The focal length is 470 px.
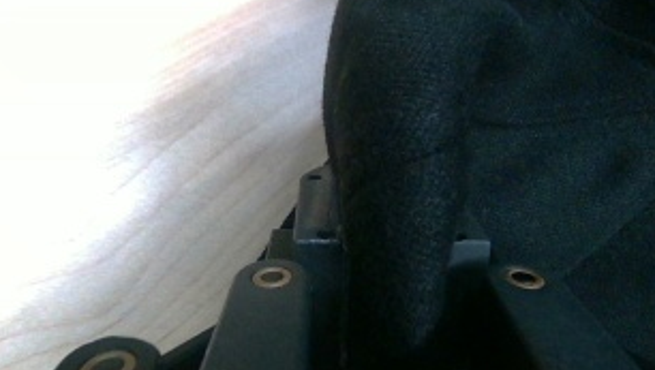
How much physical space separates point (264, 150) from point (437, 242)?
0.348 ft

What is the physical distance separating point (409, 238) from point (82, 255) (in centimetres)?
11.6

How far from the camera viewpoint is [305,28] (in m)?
0.19

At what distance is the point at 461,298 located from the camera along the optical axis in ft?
0.27

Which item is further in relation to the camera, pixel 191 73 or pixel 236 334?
pixel 191 73

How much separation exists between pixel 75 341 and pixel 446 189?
0.12 m

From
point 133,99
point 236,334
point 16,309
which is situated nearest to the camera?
point 236,334

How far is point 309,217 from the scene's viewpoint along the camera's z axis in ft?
0.30

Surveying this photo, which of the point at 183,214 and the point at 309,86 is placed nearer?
the point at 183,214

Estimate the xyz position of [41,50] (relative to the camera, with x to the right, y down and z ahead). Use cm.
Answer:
(-10.0, -4.7, 16.2)

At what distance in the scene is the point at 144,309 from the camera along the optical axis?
145 mm

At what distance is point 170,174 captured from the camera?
160 mm

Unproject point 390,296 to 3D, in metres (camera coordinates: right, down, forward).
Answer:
(0.010, 0.018, 0.075)

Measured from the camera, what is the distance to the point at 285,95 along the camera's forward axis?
0.18 meters

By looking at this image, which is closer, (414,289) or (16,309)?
(414,289)

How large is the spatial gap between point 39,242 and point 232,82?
84 mm

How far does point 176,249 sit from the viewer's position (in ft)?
0.50

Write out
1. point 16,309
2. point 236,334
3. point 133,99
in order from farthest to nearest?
point 133,99
point 16,309
point 236,334

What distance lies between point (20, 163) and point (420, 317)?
139mm

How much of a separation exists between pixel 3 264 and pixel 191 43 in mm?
98

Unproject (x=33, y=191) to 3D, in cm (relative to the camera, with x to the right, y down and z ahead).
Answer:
(-9.4, 0.2, 14.7)

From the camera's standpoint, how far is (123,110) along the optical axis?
0.532 feet

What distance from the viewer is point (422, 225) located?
0.244 ft
